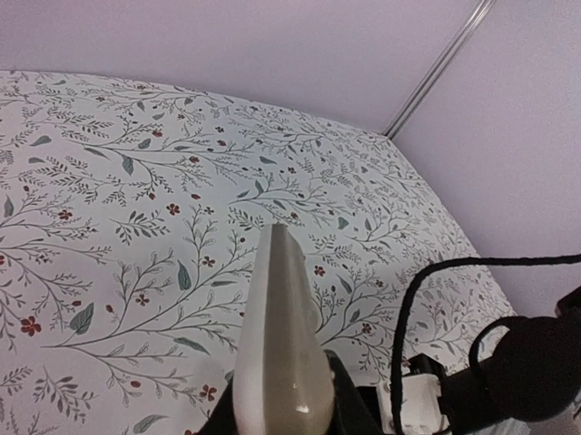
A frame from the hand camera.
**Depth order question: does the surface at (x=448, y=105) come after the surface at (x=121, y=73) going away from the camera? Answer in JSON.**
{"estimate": true}

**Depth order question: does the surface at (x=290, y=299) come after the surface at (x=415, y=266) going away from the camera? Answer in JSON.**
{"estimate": false}

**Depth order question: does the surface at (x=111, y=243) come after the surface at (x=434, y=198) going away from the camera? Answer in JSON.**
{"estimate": false}

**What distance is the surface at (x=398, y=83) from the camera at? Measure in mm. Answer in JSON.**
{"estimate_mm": 815}

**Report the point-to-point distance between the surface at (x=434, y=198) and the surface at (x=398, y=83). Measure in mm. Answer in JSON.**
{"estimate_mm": 348}

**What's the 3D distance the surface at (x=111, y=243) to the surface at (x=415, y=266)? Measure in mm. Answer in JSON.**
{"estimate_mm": 467}

